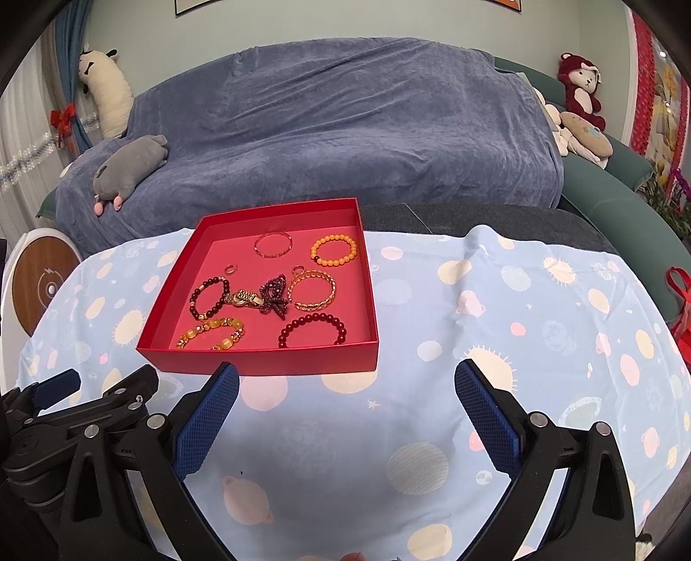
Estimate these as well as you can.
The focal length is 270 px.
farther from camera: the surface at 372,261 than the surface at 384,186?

no

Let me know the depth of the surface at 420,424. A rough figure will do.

about 0.20 m

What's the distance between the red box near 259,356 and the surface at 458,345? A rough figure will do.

about 0.18 m

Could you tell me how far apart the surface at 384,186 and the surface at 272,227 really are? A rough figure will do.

about 0.53 m

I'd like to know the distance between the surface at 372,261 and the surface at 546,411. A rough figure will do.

about 0.27 m

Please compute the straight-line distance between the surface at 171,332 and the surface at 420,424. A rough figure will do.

about 0.29 m

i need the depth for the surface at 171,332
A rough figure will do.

about 0.27 m

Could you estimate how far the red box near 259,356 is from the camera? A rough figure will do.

about 0.21 m

